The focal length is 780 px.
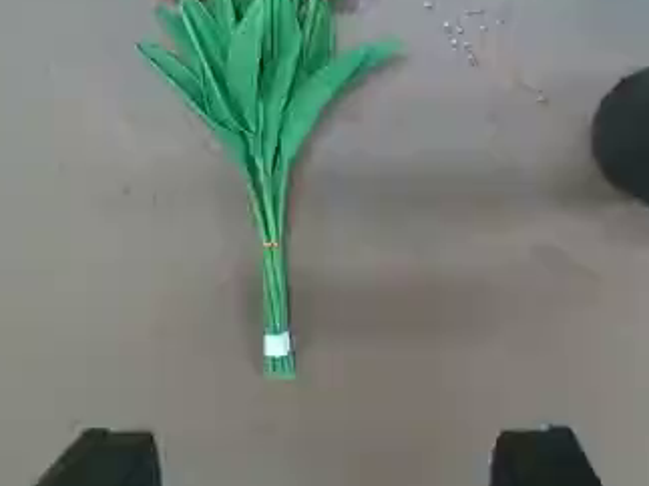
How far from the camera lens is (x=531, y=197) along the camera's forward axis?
0.552 m

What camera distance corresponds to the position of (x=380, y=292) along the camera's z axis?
57.4 cm

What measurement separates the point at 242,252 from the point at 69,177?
0.132m

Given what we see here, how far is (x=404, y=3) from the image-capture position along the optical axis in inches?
20.48

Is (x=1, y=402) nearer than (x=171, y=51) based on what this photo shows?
No

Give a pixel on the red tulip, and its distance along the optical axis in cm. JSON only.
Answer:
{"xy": [258, 13], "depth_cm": 49.0}

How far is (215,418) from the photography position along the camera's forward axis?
604 millimetres

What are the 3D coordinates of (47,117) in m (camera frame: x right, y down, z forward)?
(-0.191, -0.088, 0.549)

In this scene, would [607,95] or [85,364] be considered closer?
[607,95]

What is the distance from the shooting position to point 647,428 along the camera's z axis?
0.596 m

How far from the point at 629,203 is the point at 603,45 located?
11.7 cm

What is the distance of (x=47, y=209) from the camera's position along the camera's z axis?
0.566m

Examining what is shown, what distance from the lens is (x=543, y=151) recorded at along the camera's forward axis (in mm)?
543

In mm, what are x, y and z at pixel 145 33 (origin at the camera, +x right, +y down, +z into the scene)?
(-121, -143, 532)

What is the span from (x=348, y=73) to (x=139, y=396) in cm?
28.8

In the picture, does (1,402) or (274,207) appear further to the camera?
(1,402)

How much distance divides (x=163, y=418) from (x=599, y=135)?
0.382 m

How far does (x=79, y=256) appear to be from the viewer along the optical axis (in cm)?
57.4
